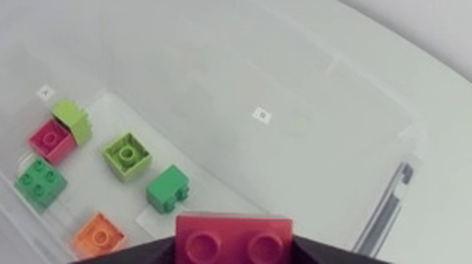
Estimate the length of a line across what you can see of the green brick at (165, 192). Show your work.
Real size ≈ 3.5 cm
Edges: (152, 205), (183, 175)
Size in the image = √((183 - 152)² + (205 - 175)²) = 43 px
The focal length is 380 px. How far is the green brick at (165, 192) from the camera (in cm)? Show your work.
Depth = focal length · real size / size in the image = 380 · 3.5 / 43 = 30.9 cm
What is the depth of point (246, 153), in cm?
30.1
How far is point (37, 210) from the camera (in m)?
0.301
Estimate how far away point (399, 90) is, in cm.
45.7
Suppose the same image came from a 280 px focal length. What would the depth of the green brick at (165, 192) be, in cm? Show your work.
Depth = focal length · real size / size in the image = 280 · 3.5 / 43 = 22.8 cm
